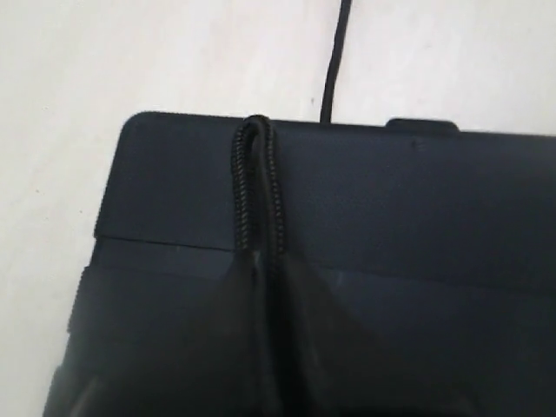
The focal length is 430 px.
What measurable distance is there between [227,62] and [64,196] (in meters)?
0.14

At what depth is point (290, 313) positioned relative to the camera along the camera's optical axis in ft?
0.28

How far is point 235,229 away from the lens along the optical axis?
0.17 m

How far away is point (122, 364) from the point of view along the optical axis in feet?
0.53

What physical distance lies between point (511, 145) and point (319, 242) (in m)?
0.09

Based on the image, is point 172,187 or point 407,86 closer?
point 172,187

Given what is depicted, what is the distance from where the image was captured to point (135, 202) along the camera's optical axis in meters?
0.18

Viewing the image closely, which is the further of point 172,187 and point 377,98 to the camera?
point 377,98

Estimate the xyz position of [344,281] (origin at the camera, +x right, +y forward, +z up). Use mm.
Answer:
(26, 163, -35)

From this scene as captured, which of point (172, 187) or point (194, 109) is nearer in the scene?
point (172, 187)

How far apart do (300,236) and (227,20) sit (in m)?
0.19

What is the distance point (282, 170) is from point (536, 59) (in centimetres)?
17.9

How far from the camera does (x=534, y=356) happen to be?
0.14 m

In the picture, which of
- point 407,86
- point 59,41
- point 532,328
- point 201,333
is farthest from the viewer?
point 59,41

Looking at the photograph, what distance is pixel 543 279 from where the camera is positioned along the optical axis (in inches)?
6.01

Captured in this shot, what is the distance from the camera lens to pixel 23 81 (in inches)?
12.33

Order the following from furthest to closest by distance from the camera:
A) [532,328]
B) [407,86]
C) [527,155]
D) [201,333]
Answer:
[407,86] > [527,155] > [532,328] > [201,333]

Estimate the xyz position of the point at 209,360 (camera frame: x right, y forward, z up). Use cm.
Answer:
(-1.0, 6.3, -2.5)

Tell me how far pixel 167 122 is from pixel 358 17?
158 millimetres

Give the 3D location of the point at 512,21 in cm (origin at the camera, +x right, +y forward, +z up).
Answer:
(14.4, 26.4, 10.2)

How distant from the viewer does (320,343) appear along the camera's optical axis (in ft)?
0.23

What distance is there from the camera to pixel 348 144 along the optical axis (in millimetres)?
182

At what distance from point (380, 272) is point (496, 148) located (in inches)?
2.70
